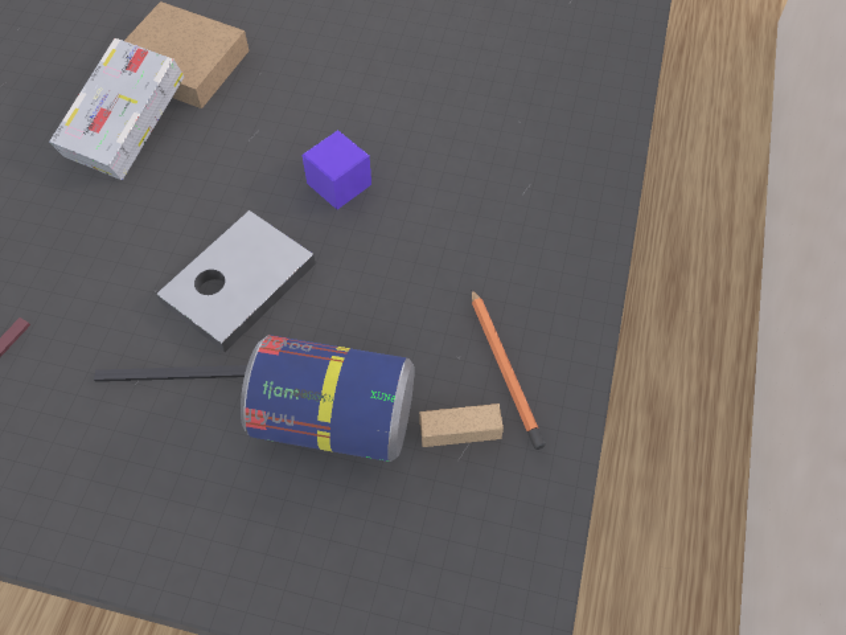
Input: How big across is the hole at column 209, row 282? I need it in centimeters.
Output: 2.5
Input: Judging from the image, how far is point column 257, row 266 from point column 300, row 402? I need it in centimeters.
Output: 16.4
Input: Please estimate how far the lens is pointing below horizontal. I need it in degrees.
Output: 59
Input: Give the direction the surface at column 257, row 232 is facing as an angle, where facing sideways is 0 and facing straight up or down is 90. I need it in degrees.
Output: 90
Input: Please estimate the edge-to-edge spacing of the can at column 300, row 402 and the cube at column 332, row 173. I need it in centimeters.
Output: 15.4
